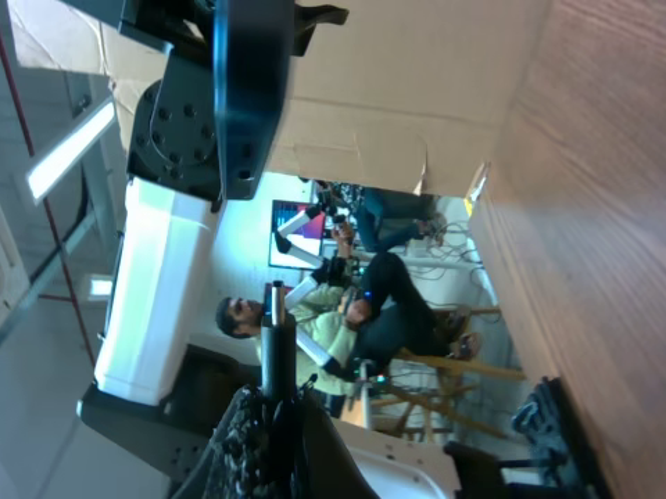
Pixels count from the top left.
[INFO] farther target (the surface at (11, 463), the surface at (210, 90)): surface at (11, 463)
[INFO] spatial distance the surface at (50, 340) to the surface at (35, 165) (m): 1.74
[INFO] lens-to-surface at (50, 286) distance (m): 3.46
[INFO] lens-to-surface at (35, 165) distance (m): 2.45
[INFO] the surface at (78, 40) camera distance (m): 0.69
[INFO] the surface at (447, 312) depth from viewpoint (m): 2.39
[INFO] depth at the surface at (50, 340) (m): 3.51
